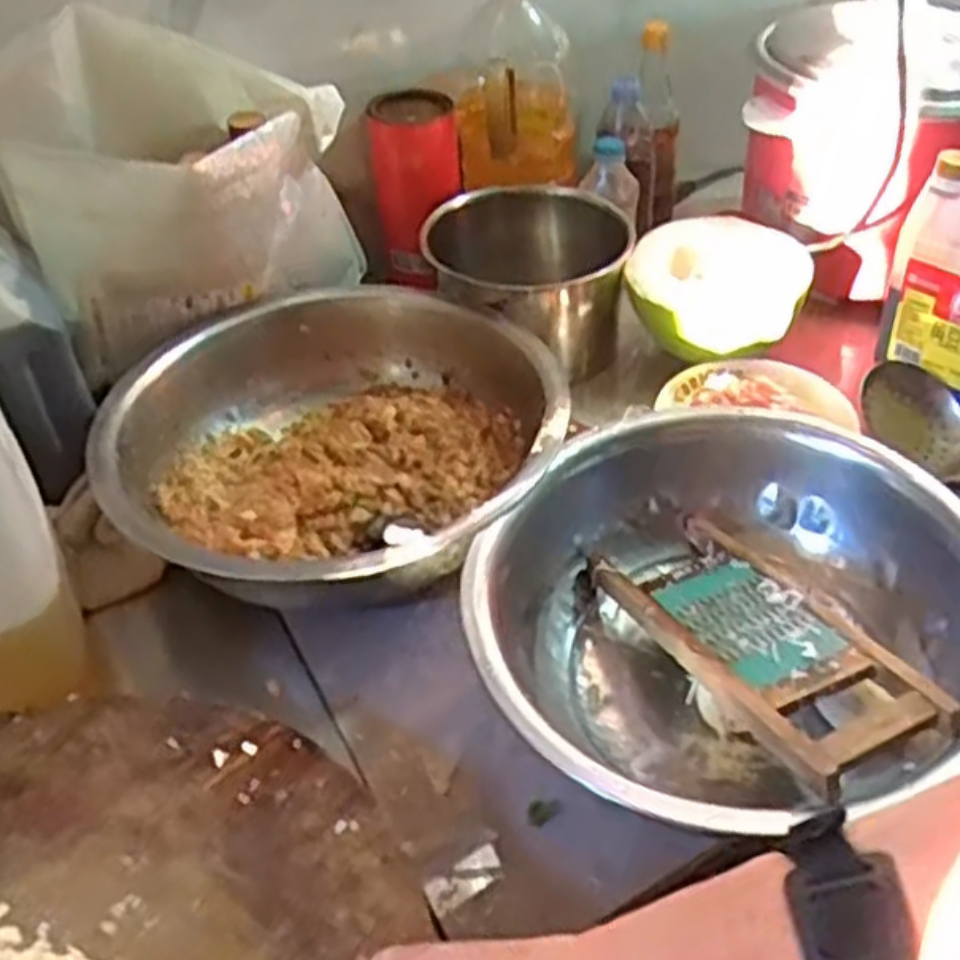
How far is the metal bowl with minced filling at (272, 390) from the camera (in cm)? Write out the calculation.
Edges: (85, 466), (569, 430)
Real span ≈ 38.2 cm
Apparent span = √((569 − 85)² + (466 − 430)²) = 485 px
Focal length ≈ 1010 px
Depth = focal length × real span ÷ apparent span = 1010 × 38.2 ÷ 485 = 79.6 cm
